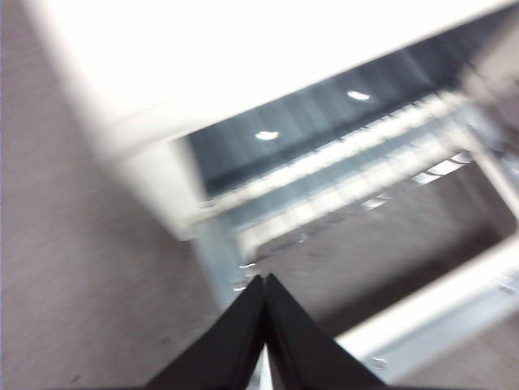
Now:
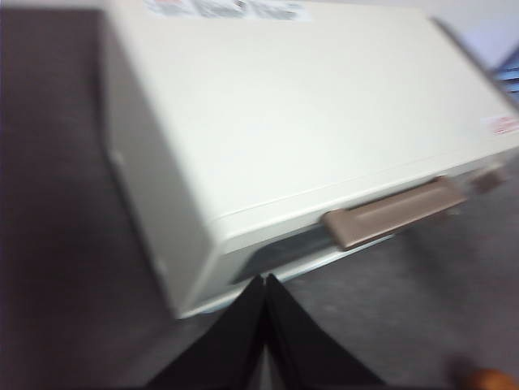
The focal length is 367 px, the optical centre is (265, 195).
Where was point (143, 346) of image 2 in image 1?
[172, 262]
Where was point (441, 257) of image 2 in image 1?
out of view
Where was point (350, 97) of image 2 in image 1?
out of view
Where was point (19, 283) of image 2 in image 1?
[47, 207]
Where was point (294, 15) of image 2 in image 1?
out of view
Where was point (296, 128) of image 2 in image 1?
out of view
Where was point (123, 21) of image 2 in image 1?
out of view
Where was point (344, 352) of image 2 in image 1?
on the gripper
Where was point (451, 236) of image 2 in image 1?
out of view
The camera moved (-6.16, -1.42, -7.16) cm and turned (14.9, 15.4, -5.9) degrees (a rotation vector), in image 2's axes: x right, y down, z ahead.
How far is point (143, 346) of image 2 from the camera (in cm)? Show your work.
Same point in image 1: (172, 262)
Lens distortion: small
With the camera's turn undone = (172, 262) rotated by (-14.9, -15.4, 5.9) degrees = (27, 366)
Parallax in x = 27 − 143 = -116 px
Pixels from centre = 27 − 265 = -238 px
Depth = (focal length × move right − pixels from centre × move ahead) ÷ parallax = (367 × (-6.16) − (-238) × (-7.16)) ÷ (-116) = (-2260.72 − 1704.08) ÷ (-116) = -3964.8 ÷ (-116) = 34.2 cm
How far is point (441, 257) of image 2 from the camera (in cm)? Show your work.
Same point in image 1: out of view, so can't triangulate
Depth by eye ≈ 53.1 cm
